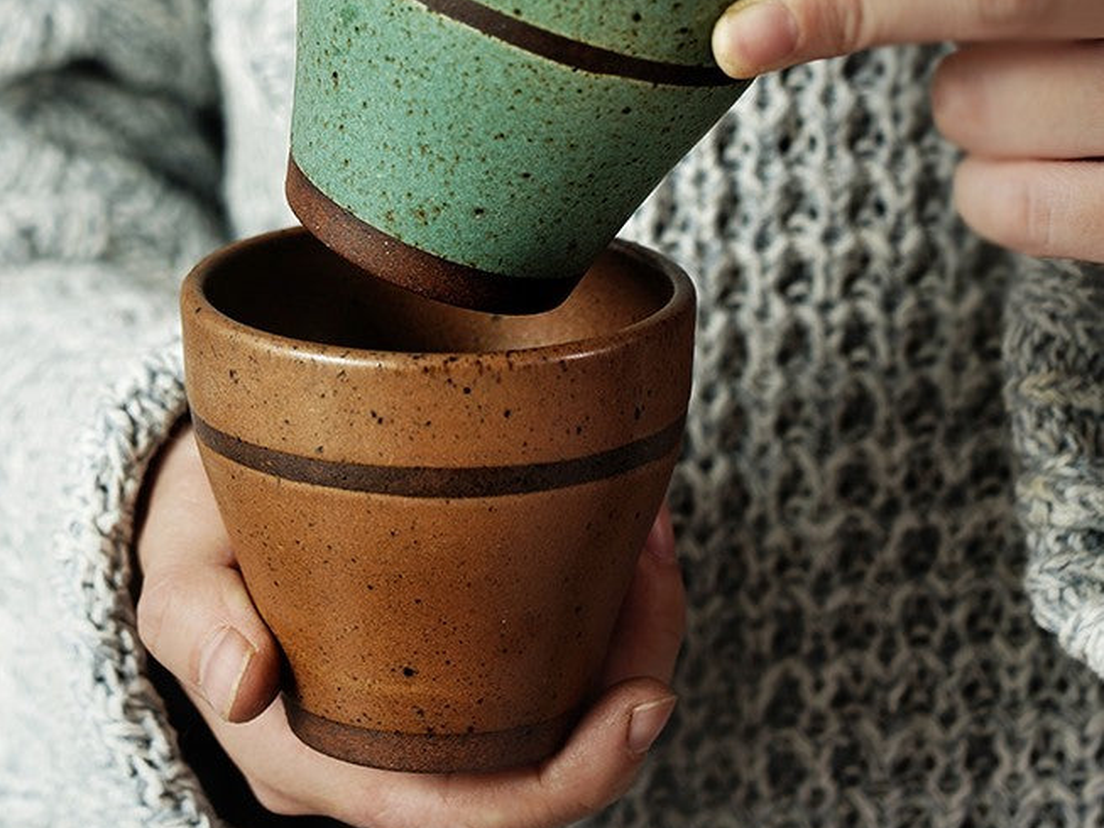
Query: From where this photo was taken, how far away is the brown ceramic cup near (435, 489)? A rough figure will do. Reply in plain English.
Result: Roughly 37cm.
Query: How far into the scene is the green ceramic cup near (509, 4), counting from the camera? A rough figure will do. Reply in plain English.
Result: It's roughly 36cm from the lens.
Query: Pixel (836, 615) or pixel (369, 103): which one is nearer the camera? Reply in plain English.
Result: Should be pixel (369, 103).
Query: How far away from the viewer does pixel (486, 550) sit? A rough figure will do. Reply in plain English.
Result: Looks like 38cm.
